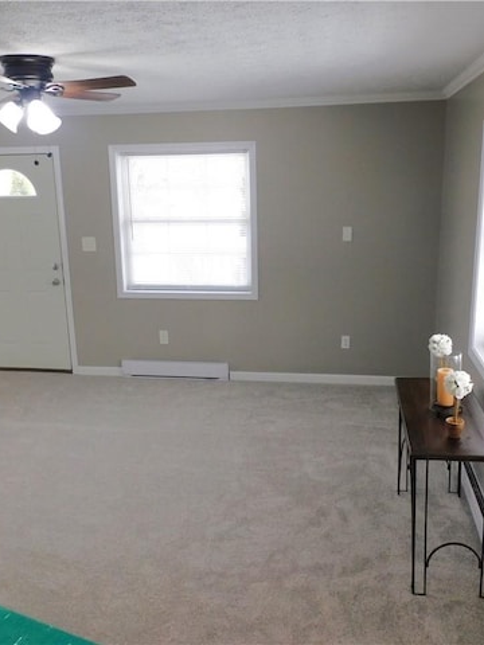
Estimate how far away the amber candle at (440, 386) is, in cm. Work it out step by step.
Endpoints: (446, 356), (446, 417)
True span ≈ 29.0 cm
Span in the image = 417 - 356 = 61 px
Focal length ≈ 570 px
Depth = focal length · true span / span in the image = 570 · 29.0 / 61 = 271.0 cm
